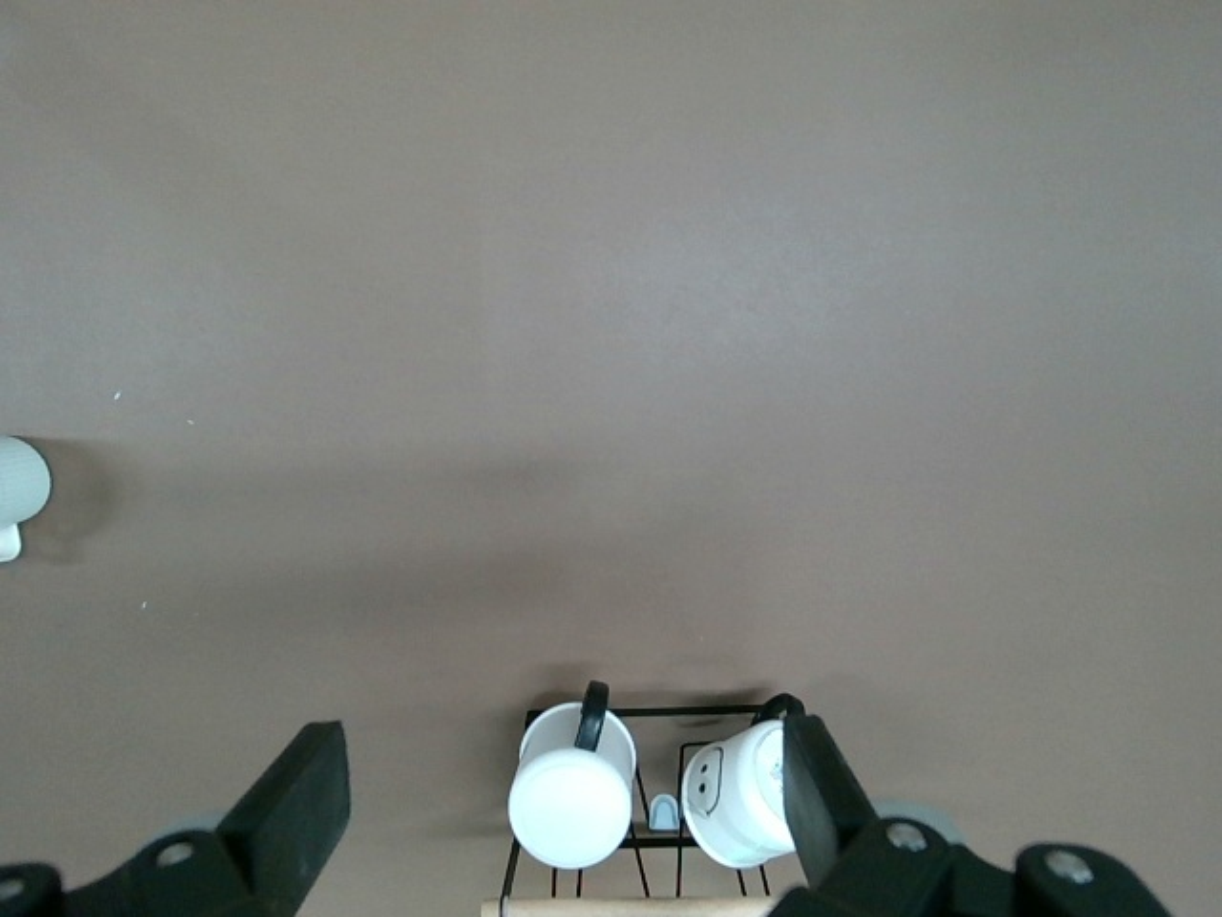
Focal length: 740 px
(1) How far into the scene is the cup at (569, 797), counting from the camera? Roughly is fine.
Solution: Approx. 51 centimetres.
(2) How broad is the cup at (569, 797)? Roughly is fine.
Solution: Approx. 8 centimetres.
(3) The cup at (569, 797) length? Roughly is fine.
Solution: Approx. 12 centimetres.
